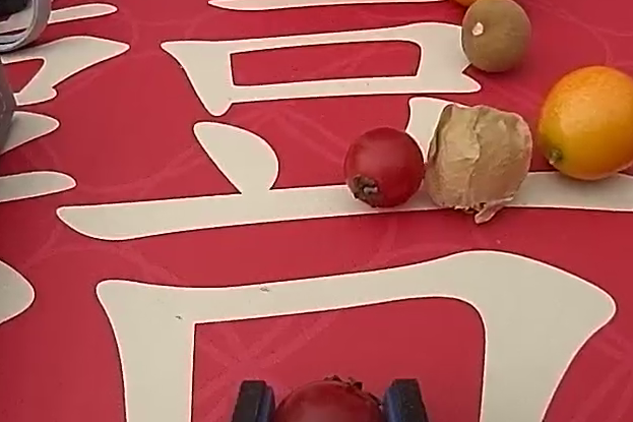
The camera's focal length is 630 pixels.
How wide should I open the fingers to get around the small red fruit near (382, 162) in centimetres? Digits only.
2.1
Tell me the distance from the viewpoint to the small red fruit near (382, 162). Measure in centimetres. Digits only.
16.1
